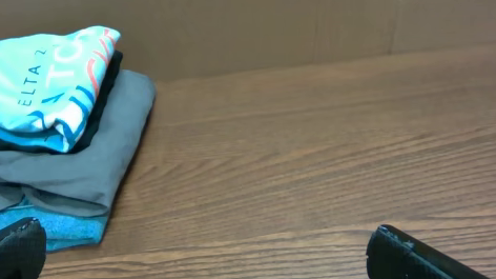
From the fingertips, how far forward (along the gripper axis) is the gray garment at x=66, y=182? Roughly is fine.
181 mm

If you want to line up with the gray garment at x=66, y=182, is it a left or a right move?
Left

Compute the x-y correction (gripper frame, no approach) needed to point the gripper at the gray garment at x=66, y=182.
130 mm to the left, then 119 mm down

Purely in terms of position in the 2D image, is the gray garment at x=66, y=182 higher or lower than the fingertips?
Higher

